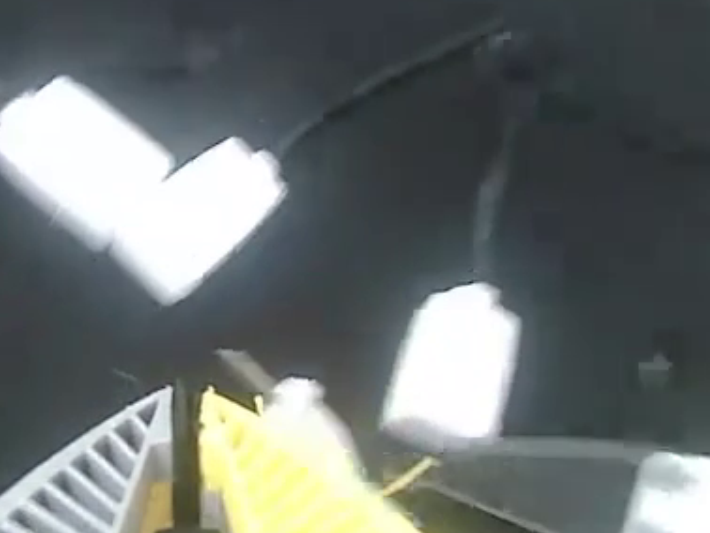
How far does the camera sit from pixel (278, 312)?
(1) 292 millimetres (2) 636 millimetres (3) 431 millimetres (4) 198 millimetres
(1)
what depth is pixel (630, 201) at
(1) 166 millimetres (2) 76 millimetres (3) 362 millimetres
(3)
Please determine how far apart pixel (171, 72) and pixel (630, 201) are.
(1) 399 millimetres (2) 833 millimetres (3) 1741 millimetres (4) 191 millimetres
(4)
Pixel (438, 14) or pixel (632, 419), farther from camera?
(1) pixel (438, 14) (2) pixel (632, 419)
(1)
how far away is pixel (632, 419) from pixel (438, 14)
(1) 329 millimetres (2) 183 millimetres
(2)
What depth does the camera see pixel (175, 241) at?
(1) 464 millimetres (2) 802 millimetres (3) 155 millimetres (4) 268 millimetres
(4)
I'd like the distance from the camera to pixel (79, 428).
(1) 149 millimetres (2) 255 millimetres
(2)
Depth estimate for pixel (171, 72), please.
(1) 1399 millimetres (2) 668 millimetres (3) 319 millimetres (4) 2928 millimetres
(3)
